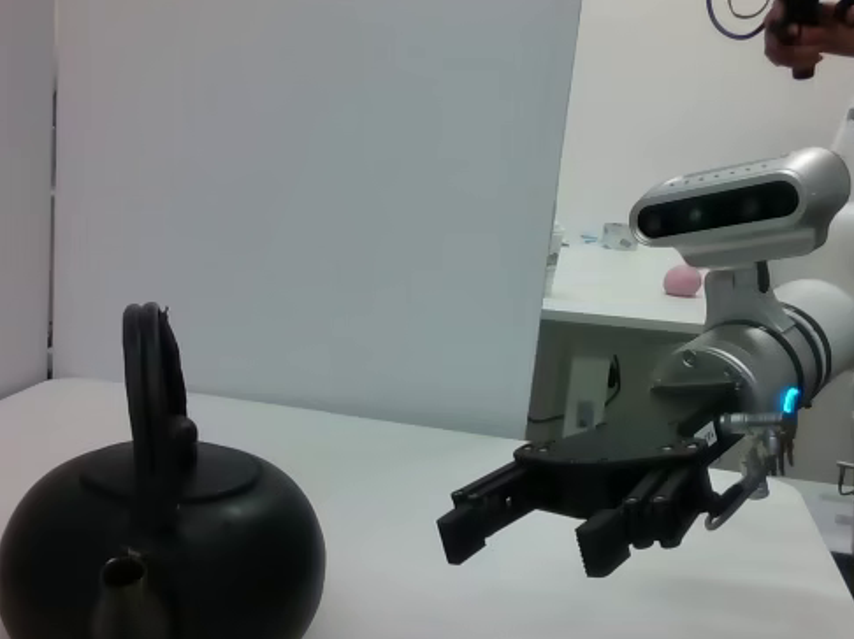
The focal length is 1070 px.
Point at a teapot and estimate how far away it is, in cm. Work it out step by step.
Pixel: (215, 610)
Edges: (58, 468), (314, 611)
Span in the image = √((314 - 58)² + (611 - 468)²) = 293 px
True span ≈ 12.0 cm
Distance from the camera = focal length × true span / span in the image = 1070 × 12.0 / 293 = 43.8 cm
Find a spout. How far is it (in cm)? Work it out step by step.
Pixel: (129, 618)
Edges: (94, 616), (167, 616)
Span in the image = 167 - 94 = 73 px
True span ≈ 2.5 cm
Distance from the camera = focal length × true span / span in the image = 1070 × 2.5 / 73 = 36.6 cm
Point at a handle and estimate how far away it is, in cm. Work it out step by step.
Pixel: (164, 434)
Edges: (155, 304), (166, 523)
Span in the image = √((166 - 155)² + (523 - 304)²) = 219 px
True span ≈ 9.0 cm
Distance from the camera = focal length × true span / span in the image = 1070 × 9.0 / 219 = 44.0 cm
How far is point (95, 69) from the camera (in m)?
0.821
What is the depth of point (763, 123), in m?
2.402
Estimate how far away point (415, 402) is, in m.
0.854
